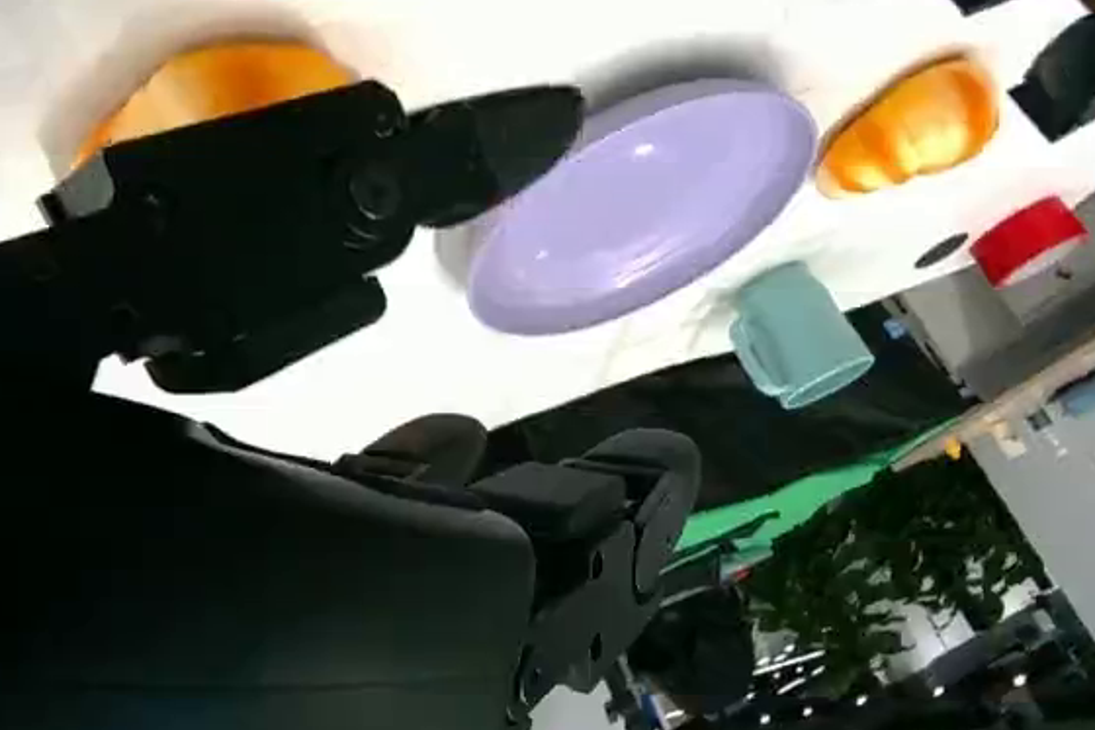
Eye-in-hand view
Before the grasp: does the mug seen at (798, 349) fit within a 2.6 in grip aperture?
A) No
B) Yes
A)
